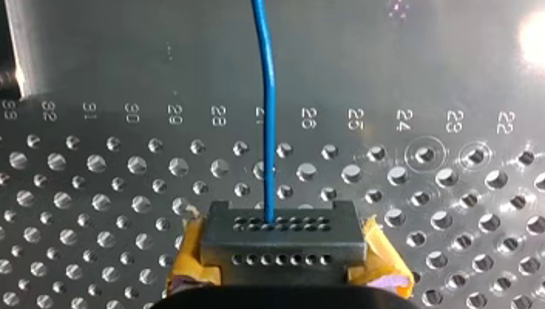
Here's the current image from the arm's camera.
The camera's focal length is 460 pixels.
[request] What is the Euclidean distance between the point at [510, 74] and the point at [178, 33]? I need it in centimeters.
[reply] 13.6 cm
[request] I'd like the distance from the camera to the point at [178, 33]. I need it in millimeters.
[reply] 199 mm
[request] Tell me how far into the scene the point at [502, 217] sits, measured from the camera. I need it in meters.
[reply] 0.203 m
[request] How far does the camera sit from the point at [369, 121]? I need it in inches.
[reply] 7.8 in
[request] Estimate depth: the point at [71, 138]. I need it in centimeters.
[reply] 22.1 cm
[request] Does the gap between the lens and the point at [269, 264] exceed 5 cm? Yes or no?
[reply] yes
